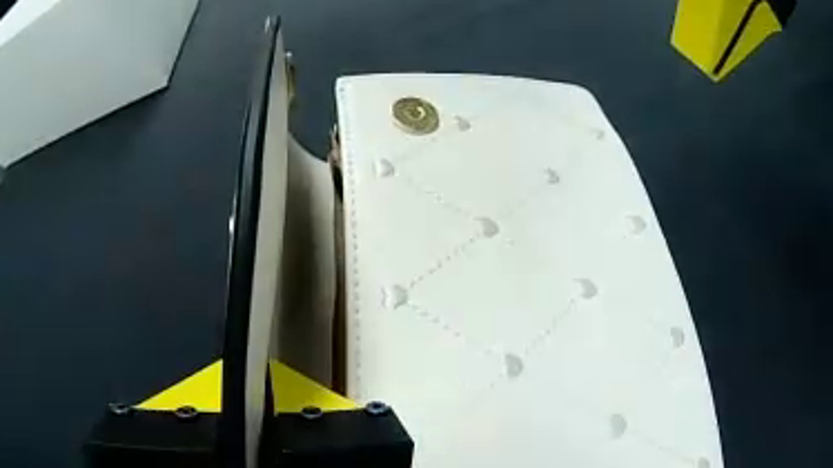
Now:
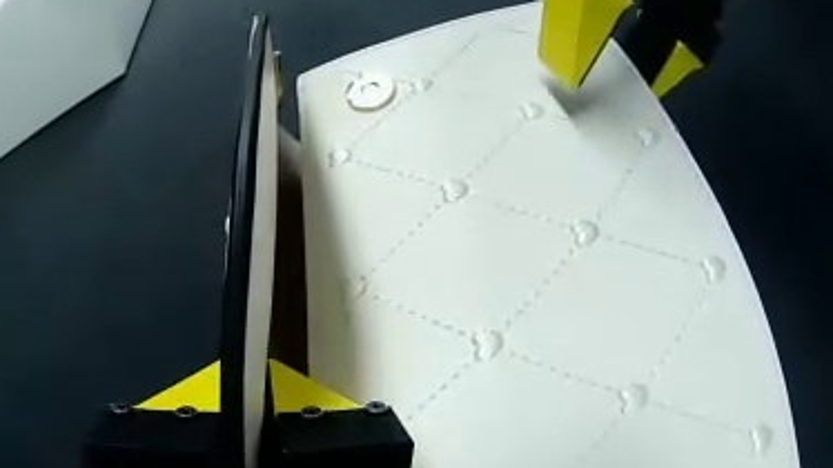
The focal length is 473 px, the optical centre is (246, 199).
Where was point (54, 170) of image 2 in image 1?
[89, 172]
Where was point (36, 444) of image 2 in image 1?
[63, 440]
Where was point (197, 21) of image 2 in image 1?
[240, 40]
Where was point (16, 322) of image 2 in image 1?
[46, 320]
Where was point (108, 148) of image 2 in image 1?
[146, 159]
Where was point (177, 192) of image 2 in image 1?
[215, 216]
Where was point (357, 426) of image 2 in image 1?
on the gripper
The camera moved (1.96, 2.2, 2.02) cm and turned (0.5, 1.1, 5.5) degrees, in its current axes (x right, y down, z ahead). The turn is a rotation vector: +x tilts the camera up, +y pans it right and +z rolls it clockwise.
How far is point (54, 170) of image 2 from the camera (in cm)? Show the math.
In image 1: (89, 172)
Lens distortion: too large to triangulate
Estimated depth ≈ 44.9 cm
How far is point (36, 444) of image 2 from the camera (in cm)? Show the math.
In image 1: (63, 440)
Lens distortion: too large to triangulate
Estimated depth ≈ 24.5 cm
